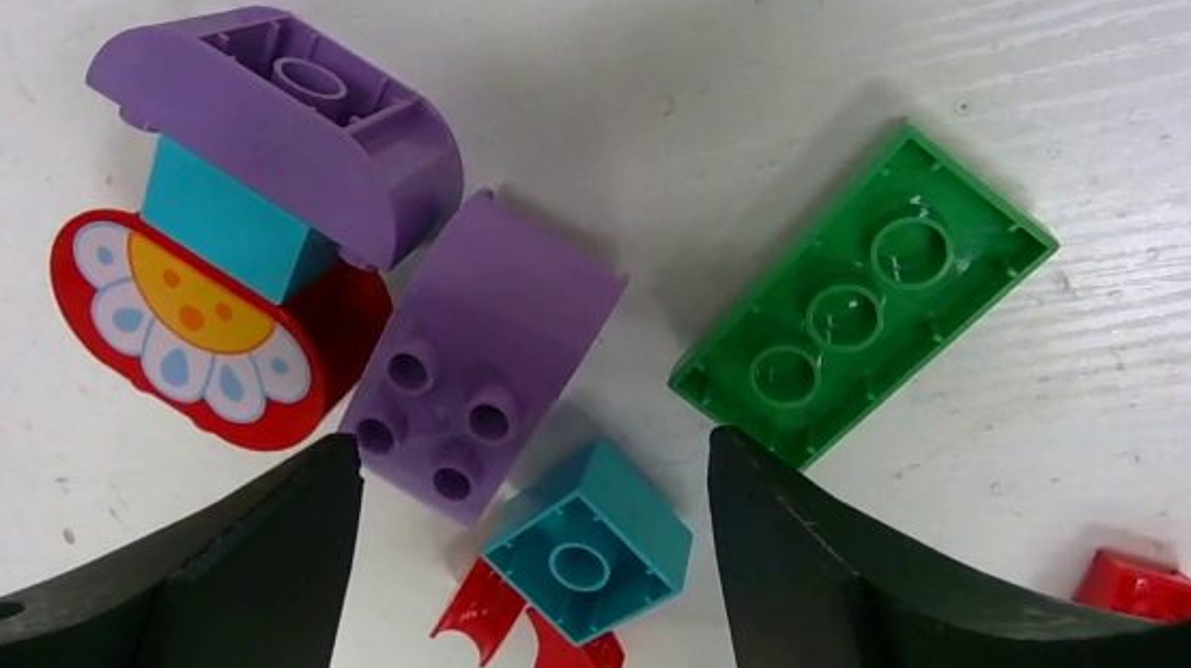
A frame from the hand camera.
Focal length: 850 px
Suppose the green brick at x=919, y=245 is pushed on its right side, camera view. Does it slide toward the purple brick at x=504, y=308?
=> Yes.
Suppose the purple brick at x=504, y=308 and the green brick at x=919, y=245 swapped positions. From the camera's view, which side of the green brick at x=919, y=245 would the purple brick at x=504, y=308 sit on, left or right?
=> Right.
